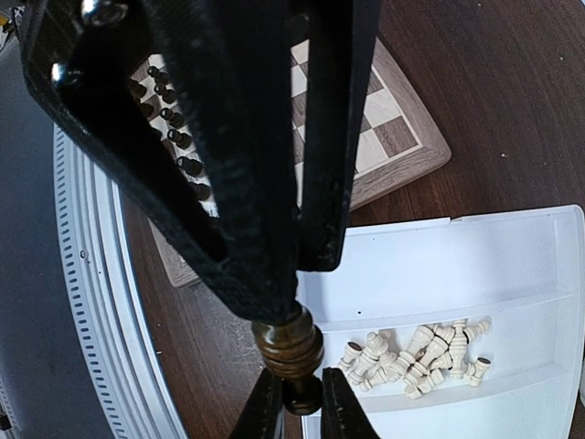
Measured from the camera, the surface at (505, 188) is 10.0 in away.
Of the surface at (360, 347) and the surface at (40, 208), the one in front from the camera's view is the surface at (360, 347).
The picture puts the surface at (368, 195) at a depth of 9.9 in.
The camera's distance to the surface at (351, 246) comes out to 10.7 in.
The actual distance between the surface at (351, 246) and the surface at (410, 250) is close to 2.1 in.
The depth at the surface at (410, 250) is 10.3 in.
